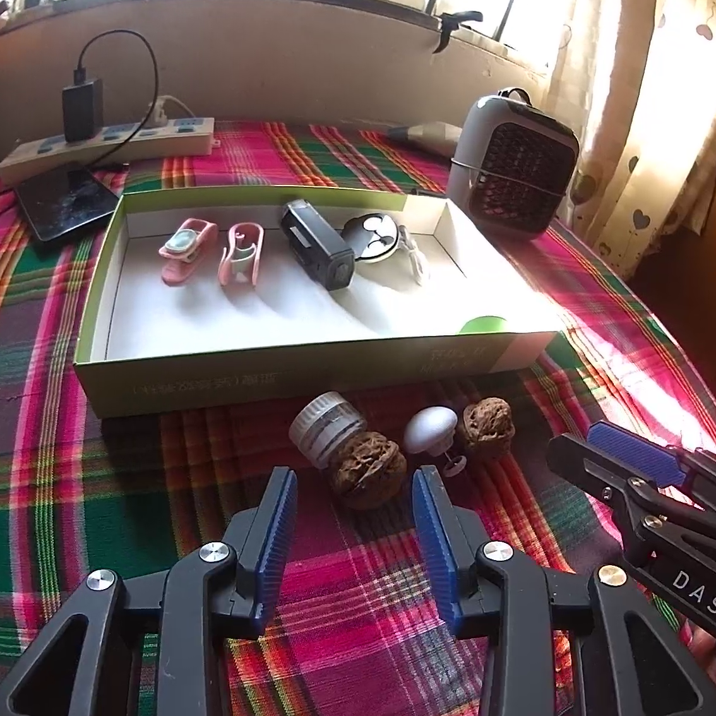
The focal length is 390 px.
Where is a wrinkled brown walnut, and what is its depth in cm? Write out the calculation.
Location: (370, 466)
Edge pixels: (334, 493), (398, 449)
Span in pixels = √((398 − 334)² + (493 − 449)²) = 78 px
Physical span ≈ 2.9 cm
Distance from the camera = focal length × physical span ÷ span in pixels = 390 × 2.9 ÷ 78 = 14.5 cm
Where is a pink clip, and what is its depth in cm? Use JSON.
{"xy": [240, 261], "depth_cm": 20.9}
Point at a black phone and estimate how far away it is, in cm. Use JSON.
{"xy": [64, 201], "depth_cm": 22.8}
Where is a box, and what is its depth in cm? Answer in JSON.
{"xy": [282, 321], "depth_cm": 20.4}
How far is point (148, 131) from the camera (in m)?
0.31
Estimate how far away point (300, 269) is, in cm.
23.5
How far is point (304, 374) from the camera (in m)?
0.16
